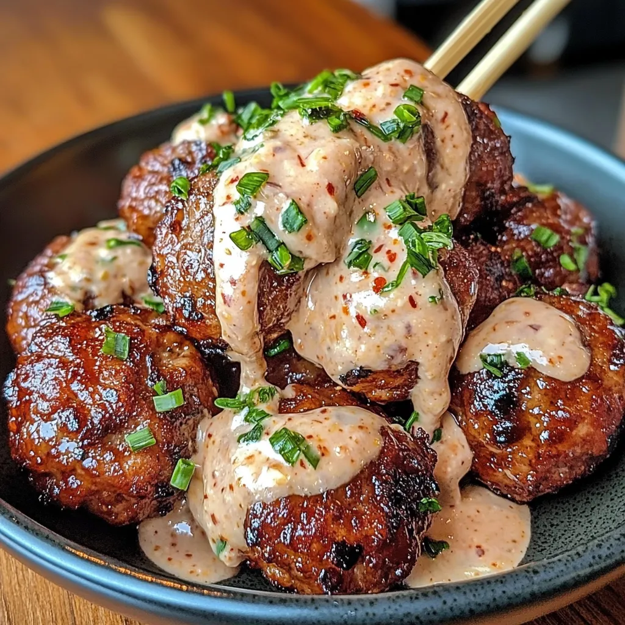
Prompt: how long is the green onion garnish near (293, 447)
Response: 0.01 meters

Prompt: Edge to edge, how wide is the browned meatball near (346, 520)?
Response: 0.04 meters

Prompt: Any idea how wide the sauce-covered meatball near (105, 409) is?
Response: 0.04 meters

